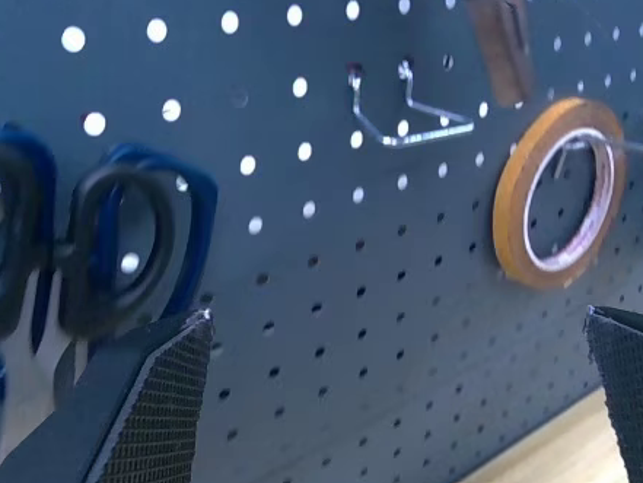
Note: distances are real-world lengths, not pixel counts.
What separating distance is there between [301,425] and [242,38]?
169 millimetres

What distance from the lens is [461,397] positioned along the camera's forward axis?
332 millimetres

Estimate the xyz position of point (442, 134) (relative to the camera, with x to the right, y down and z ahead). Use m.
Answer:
(0.051, -0.045, 0.242)

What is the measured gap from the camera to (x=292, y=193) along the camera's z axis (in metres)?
0.21

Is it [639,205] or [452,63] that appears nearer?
[452,63]

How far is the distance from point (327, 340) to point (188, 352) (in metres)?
0.16

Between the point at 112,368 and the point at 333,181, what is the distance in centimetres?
15.3

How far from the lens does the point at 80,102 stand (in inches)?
6.45

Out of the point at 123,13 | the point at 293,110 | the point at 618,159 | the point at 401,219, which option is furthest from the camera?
the point at 618,159

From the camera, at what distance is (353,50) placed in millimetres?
207

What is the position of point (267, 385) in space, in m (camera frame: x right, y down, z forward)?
(-0.023, 0.061, 0.242)

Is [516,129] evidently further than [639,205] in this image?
No

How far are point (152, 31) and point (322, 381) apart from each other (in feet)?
0.53

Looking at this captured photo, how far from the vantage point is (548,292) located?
342mm

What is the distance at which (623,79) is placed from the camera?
0.30m

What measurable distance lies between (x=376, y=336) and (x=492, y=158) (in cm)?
9.9

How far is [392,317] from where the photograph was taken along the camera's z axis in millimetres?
271

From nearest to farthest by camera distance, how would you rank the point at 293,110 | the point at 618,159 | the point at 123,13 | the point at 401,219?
the point at 123,13 → the point at 293,110 → the point at 401,219 → the point at 618,159

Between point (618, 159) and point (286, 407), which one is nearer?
point (286, 407)

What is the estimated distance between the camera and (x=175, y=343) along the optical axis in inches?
3.38

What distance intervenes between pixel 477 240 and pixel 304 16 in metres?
0.14

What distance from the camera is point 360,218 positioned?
236mm

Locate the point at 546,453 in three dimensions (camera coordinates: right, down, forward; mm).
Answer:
(156, 147, 383)
